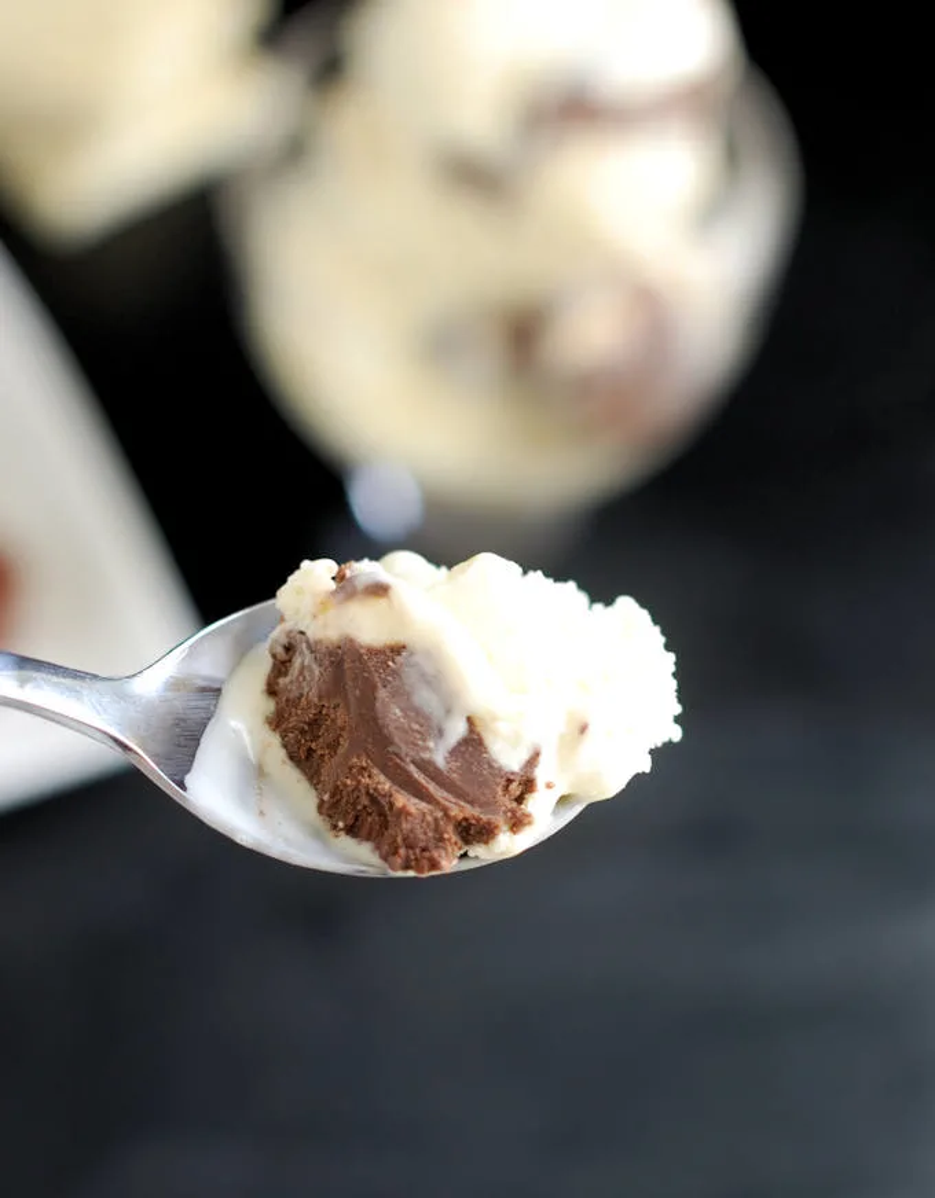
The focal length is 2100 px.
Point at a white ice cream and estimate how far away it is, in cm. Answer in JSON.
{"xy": [488, 672], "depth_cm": 23.1}
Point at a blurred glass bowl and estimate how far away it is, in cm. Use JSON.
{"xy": [491, 438], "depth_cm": 34.6}
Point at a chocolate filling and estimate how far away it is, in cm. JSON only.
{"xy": [388, 753], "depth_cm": 23.1}
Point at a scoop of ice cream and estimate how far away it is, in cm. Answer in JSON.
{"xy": [461, 701], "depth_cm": 23.0}
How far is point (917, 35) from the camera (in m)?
0.388
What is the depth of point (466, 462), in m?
0.347
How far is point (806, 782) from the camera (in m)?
0.355
